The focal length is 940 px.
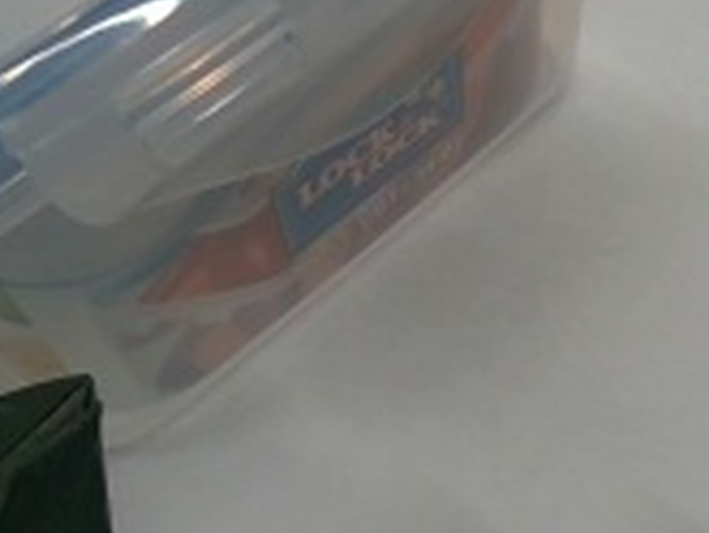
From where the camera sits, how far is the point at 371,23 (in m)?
0.110

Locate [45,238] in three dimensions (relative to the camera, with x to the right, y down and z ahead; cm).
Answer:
(-3.4, -0.3, 10.9)

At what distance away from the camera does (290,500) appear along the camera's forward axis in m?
0.135

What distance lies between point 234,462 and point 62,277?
0.132 feet

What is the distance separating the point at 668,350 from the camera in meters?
0.140

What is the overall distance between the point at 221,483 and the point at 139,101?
0.211ft

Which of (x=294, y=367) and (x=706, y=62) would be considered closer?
(x=294, y=367)

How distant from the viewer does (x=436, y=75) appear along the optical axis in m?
0.141

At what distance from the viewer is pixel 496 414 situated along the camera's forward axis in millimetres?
138

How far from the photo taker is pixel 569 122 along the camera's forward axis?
16.8 centimetres

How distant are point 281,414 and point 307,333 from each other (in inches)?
0.57

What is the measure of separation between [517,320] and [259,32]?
0.217ft

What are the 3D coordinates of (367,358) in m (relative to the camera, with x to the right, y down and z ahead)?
(0.002, 0.015, 0.146)

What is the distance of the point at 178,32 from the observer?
3.73 inches

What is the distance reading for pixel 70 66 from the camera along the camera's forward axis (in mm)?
91

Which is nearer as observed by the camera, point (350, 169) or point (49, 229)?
point (49, 229)

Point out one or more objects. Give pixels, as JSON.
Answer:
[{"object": "clear lidded container", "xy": [105, 88]}]
